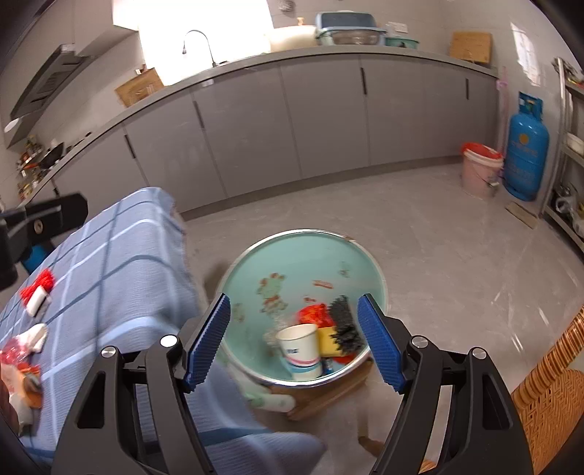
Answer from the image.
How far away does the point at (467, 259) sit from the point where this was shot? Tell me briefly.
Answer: The z-distance from the camera to the point at (467, 259) is 0.691 metres.
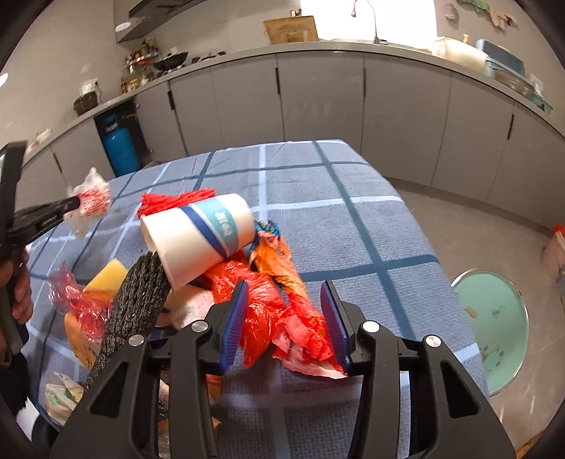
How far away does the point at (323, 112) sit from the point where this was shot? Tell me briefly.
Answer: The z-distance from the camera to the point at (323, 112) is 0.976 metres.
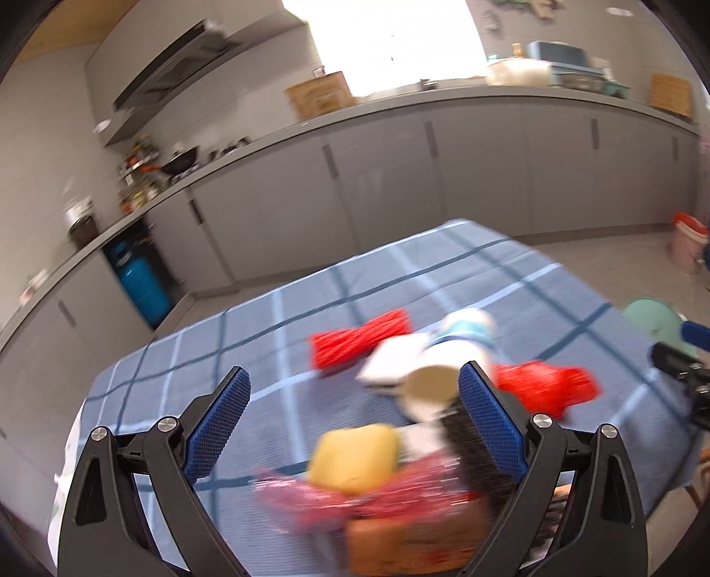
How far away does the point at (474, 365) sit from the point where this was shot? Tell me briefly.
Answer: The z-distance from the camera to the point at (474, 365) is 0.103 metres.
